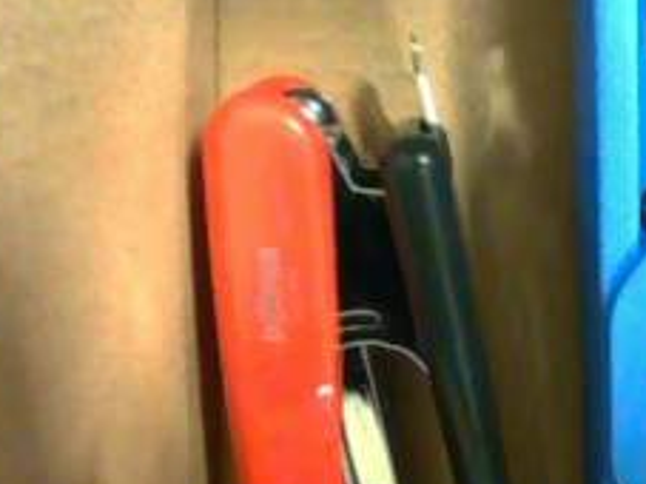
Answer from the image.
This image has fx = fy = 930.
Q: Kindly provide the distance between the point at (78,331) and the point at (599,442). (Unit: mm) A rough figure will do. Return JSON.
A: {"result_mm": 64}
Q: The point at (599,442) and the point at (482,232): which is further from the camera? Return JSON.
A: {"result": "point at (482,232)"}
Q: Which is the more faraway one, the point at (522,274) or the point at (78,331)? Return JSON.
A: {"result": "point at (522,274)"}
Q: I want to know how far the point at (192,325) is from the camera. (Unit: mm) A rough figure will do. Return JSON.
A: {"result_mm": 131}
